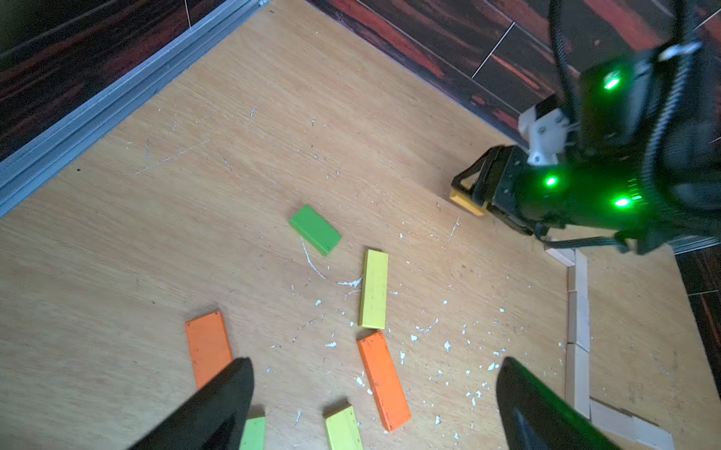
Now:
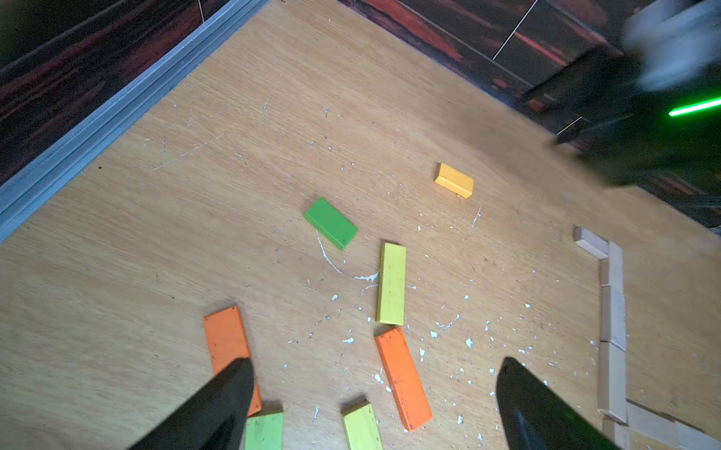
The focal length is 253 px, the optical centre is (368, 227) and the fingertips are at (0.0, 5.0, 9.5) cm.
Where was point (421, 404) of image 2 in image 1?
[401, 405]
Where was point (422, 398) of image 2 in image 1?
[402, 400]
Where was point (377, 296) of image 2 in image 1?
[360, 301]
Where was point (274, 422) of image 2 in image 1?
[256, 426]
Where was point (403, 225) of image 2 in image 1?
[386, 233]
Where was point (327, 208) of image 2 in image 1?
[312, 215]
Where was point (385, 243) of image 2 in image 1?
[368, 250]
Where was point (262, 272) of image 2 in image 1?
[246, 278]
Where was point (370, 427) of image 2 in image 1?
[351, 429]
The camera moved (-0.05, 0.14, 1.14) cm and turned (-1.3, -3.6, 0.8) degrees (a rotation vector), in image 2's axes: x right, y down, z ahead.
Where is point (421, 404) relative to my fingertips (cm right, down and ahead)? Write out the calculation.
Match in image 1: (401, 405)
Lens distortion: small
Without the rotation = (401, 405) rotated by (1.3, 3.6, -0.8) degrees = (419, 398)
Parallax in y = 398 − 404 = -6 px, too small to triangulate
Estimated depth ≈ 25.9 cm
Right of the camera ≈ 5.4 cm
Down from the camera ≈ 16.9 cm
From the fingertips = (right, down, depth) − fingertips = (5.4, 16.9, 25.9) − (0.0, 5.0, 9.5) = (5.4, 11.9, 16.4) cm
Between the fingers? no
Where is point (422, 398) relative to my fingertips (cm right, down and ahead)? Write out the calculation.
Match in image 1: (402, 400)
Lens distortion: small
Without the rotation = (402, 400) rotated by (1.3, 3.6, -0.8) degrees = (420, 393)
Parallax in y = 393 − 398 = -5 px, too small to triangulate
Estimated depth ≈ 26.1 cm
Right of the camera ≈ 5.5 cm
Down from the camera ≈ 16.5 cm
From the fingertips = (right, down, depth) − fingertips = (5.5, 16.5, 26.1) − (0.0, 5.0, 9.5) = (5.5, 11.5, 16.6) cm
Between the fingers? no
